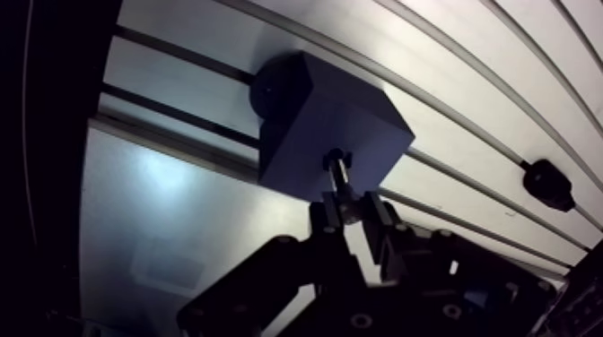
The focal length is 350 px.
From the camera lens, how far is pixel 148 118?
0.866 feet

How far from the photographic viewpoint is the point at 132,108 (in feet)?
0.84

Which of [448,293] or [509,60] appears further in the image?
[509,60]

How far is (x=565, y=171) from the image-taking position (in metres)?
0.33

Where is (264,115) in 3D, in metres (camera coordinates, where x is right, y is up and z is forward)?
(-0.018, 0.042, 0.254)

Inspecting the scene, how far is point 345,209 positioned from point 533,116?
0.855 feet

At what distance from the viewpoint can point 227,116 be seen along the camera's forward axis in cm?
26.7

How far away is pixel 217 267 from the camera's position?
360mm

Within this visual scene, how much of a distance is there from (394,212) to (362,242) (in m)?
0.20

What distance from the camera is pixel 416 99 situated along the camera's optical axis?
10.49 inches

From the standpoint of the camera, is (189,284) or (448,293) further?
(189,284)

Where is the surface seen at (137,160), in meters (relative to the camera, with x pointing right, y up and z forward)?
(-0.127, 0.009, 0.271)

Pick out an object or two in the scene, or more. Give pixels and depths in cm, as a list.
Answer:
- black holder (547, 184): 30.9 cm
- blue block (332, 134): 20.1 cm

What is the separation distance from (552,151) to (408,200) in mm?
187

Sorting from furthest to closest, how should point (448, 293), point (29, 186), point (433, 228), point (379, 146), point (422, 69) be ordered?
point (29, 186)
point (433, 228)
point (422, 69)
point (379, 146)
point (448, 293)

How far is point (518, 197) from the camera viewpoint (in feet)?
1.13

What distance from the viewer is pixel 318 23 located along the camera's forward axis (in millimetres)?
226

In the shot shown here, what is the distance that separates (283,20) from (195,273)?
28.0 cm
